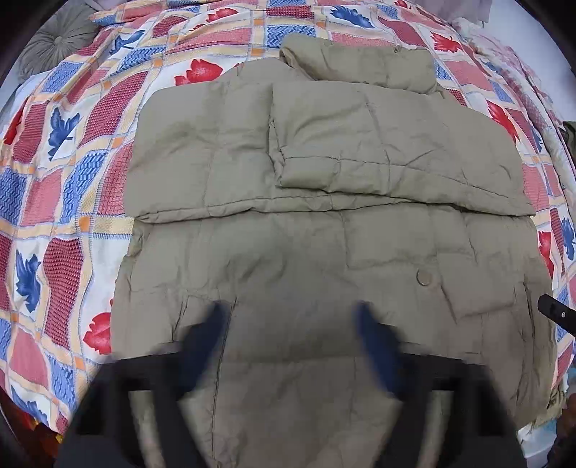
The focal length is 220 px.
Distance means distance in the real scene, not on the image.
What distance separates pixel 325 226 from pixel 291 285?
2.13 inches

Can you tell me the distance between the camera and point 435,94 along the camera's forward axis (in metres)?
0.21

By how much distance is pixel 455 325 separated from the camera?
14.7 centimetres

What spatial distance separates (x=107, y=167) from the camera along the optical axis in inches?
7.46

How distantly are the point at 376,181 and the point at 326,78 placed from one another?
6.41 inches

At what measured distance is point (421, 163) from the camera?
0.560ft

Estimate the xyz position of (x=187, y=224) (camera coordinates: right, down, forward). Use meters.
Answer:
(-0.083, -0.018, 0.167)

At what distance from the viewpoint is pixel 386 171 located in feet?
0.56

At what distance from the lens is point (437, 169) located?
17.1cm

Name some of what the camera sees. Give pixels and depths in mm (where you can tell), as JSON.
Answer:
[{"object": "grey round cushion", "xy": [54, 39]}, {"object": "quilt", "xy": [72, 151]}, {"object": "large khaki padded jacket", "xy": [324, 223], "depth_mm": 174}]

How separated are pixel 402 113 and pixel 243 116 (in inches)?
6.35

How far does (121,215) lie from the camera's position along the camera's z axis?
0.19 m

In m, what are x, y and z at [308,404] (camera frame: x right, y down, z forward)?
(0.013, 0.112, 0.128)

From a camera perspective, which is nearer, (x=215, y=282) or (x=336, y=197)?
(x=215, y=282)

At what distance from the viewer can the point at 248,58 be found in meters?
0.25

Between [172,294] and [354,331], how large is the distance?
0.446 feet

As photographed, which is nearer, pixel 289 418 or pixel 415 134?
pixel 289 418
